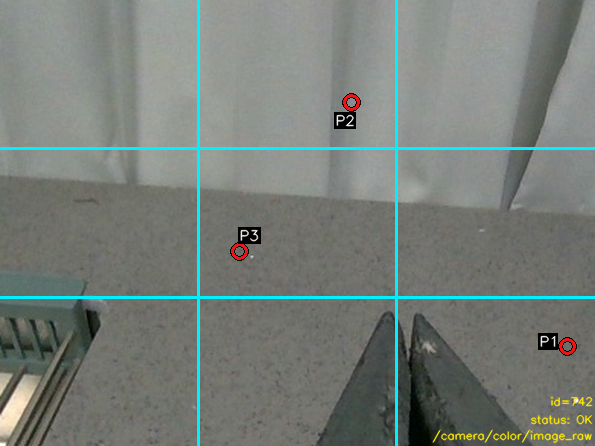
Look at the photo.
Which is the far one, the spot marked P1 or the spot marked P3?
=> the spot marked P3
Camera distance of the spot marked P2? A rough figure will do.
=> about 63cm
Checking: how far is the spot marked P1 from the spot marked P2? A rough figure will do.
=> about 31cm
